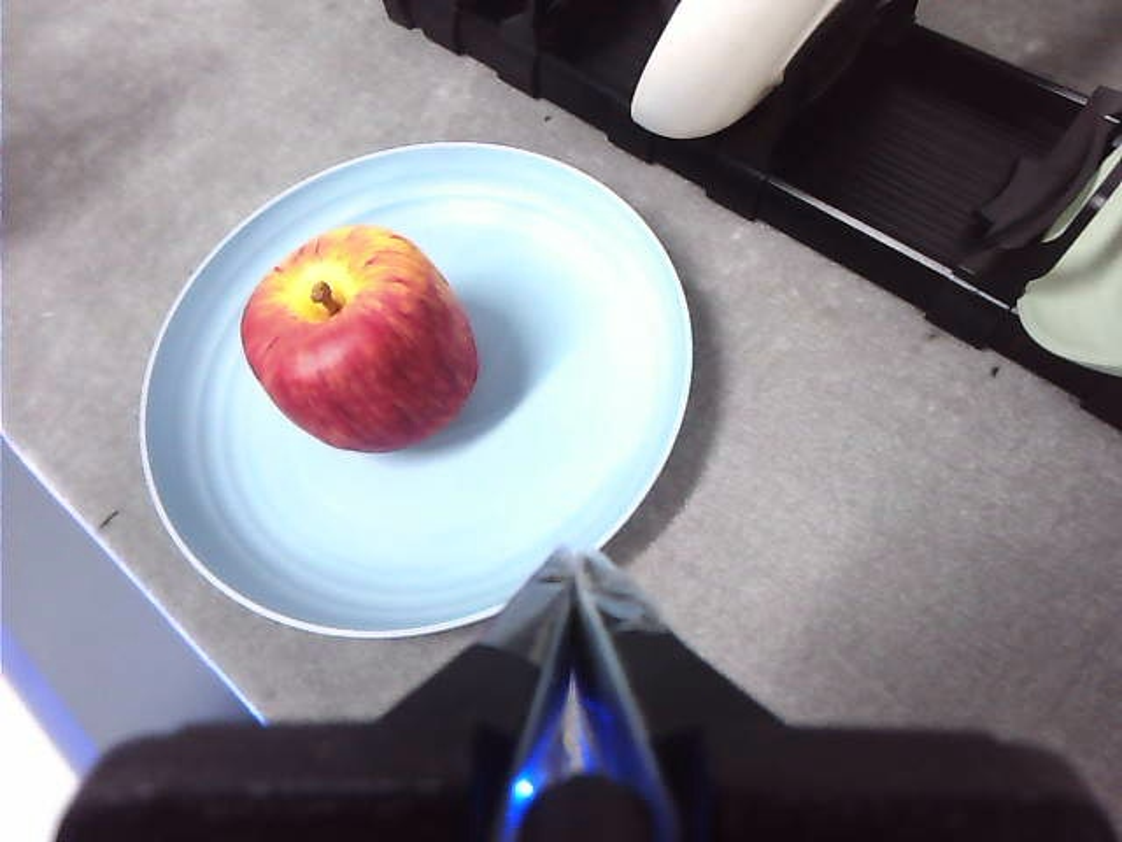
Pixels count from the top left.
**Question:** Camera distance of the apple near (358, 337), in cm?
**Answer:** ~23.8 centimeters

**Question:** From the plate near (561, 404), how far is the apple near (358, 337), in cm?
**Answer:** ~8.6 centimeters

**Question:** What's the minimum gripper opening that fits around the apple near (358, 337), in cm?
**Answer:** ~6.7 centimeters

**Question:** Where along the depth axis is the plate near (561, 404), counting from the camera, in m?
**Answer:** ~0.297 meters

